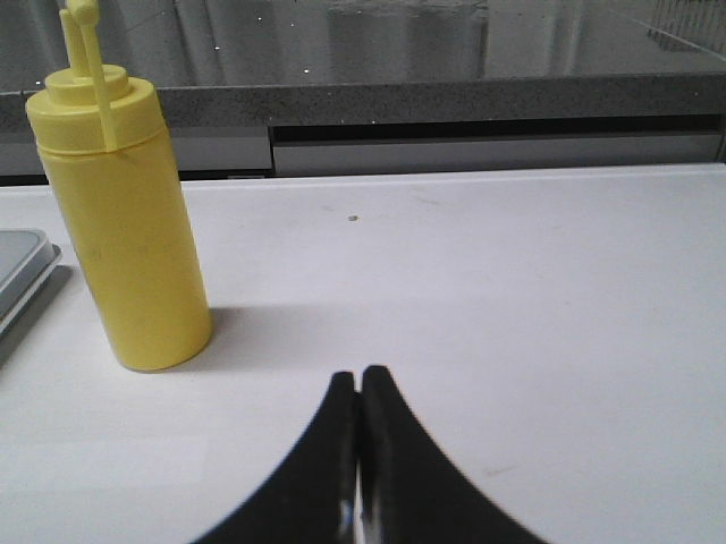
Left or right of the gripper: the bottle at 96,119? left
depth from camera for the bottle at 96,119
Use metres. 0.258
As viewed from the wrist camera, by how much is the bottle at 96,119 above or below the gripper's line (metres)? 0.040 up
